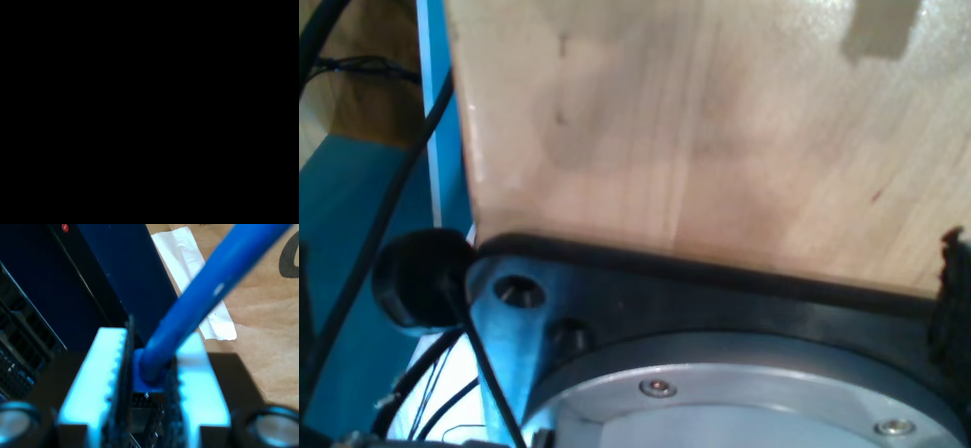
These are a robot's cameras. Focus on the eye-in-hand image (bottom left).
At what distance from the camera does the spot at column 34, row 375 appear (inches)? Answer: 11.7
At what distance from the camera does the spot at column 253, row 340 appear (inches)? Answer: 15.4
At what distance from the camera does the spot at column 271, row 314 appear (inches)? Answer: 14.1
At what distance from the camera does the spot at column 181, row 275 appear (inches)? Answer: 14.2
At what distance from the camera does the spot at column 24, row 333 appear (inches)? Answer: 11.2
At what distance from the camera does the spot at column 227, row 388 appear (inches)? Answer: 3.1
